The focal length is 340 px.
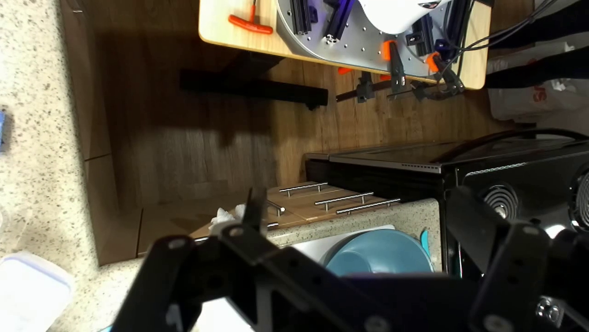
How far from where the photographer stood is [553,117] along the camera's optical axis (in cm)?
197.0

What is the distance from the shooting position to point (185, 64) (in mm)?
1407

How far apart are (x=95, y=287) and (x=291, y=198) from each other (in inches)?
28.23

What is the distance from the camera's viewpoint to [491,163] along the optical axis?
2.913 feet

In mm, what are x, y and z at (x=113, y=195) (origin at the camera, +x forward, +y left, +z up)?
(1168, 632, -98)

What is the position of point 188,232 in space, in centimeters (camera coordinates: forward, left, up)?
(87.4, 27.9, -16.9)

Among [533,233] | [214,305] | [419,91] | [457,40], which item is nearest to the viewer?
[533,233]

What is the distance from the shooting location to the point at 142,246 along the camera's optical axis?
726 mm

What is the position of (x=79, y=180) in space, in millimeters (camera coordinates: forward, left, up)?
(565, 364, -24)

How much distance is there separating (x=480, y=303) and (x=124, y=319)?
0.081 meters

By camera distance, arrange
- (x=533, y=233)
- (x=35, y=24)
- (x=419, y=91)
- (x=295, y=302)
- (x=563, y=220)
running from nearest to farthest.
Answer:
(x=295, y=302)
(x=533, y=233)
(x=35, y=24)
(x=419, y=91)
(x=563, y=220)

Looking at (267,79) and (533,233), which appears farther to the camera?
(267,79)

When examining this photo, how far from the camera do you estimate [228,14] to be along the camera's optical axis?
0.571m

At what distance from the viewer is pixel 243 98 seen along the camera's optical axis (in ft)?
4.990

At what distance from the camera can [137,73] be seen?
4.382 ft

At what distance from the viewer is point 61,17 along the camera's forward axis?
0.551 meters

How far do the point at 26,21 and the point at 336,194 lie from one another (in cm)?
93.6

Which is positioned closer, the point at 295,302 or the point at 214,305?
the point at 295,302

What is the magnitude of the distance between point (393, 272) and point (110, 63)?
1.246 metres

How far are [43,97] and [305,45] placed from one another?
17.46 inches

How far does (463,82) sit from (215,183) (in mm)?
1064

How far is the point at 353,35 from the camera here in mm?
663

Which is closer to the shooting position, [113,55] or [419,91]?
[419,91]
